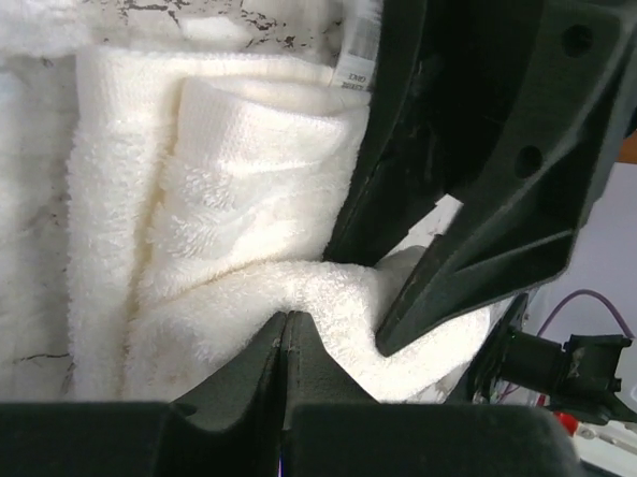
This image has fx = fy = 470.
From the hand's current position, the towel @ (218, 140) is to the left.
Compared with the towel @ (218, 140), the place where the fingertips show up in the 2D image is lower.
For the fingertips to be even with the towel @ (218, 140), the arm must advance 10 mm.
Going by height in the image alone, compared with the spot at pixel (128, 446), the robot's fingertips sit higher.
